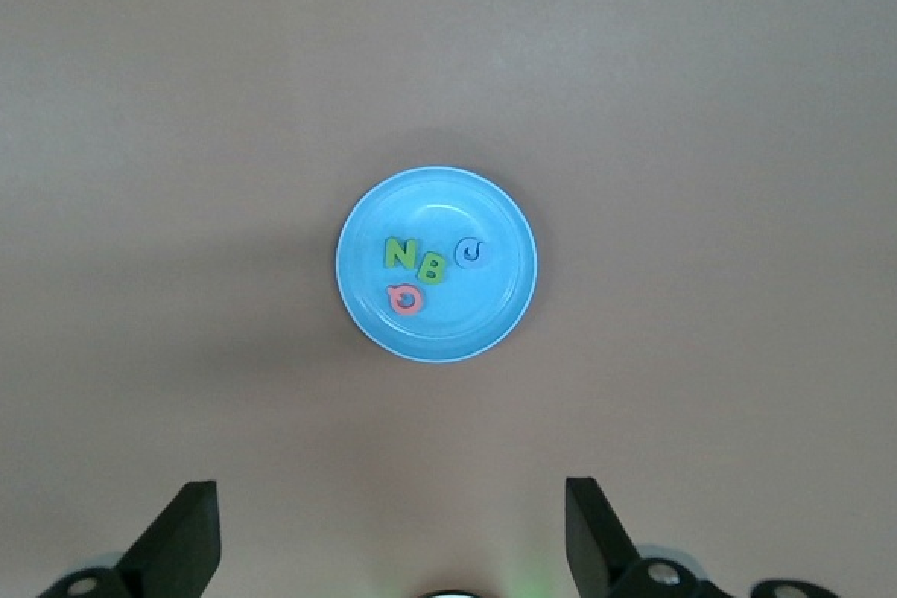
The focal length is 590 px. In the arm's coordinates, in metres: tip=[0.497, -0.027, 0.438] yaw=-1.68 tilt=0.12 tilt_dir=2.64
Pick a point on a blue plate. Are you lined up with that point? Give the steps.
Blue plate: at (435, 253)
Spot straight below the gripper: (435, 235)
Offset right in the image ≈ 0.000 m
Offset up in the image ≈ -0.018 m
Image right, in the arm's axes = (cos(yaw), sin(yaw)) = (cos(-1.68), sin(-1.68)) = (-0.109, -0.994)
Image up, in the arm's axes = (-sin(yaw), cos(yaw)) = (0.994, -0.109)
Move = offset right × image right + offset up × image up = 0.000 × (-0.109, -0.994) + (-0.018) × (0.994, -0.109) = (-0.018, 0.002) m
Goal = tip + move = (0.497, -0.027) + (-0.018, 0.002) = (0.479, -0.025) m
Length of the move = √((-0.018)² + 0.002²) = 0.018 m
Lined up (within 0.02 m)? 0.018 < 0.02, so yes
